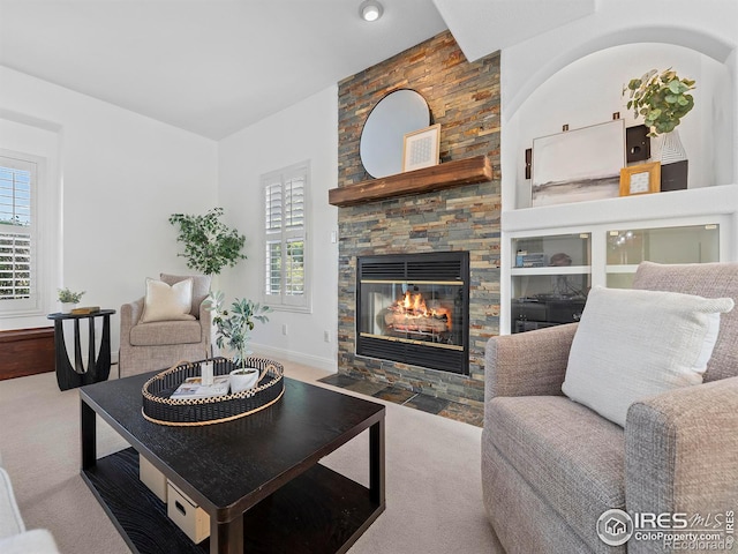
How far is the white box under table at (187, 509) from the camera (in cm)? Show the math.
Endpoints: (166, 491), (210, 535)
True size: about 19.6 cm
Size in pixels = sqrt((210 - 166)^2 + (535 - 491)^2) = 62 px
Focal length: about 340 px
Depth = focal length * true size / size in pixels = 340 * 19.6 / 62 = 107.5 cm
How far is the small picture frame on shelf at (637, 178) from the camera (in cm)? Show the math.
Endpoints: (619, 178), (660, 178)
True size: about 24.1 cm
Size in pixels = 660 - 619 = 41 px
Depth = focal length * true size / size in pixels = 340 * 24.1 / 41 = 199.9 cm
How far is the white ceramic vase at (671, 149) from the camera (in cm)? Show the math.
Endpoints: (668, 132), (675, 162)
True size: about 17.9 cm
Size in pixels = sqrt((675 - 668)^2 + (162 - 132)^2) = 31 px
Depth = focal length * true size / size in pixels = 340 * 17.9 / 31 = 196.3 cm
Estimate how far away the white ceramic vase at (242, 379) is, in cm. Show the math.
Endpoints: (229, 380), (258, 380)
True size: about 11.7 cm
Size in pixels = 258 - 229 = 29 px
Depth = focal length * true size / size in pixels = 340 * 11.7 / 29 = 137.2 cm
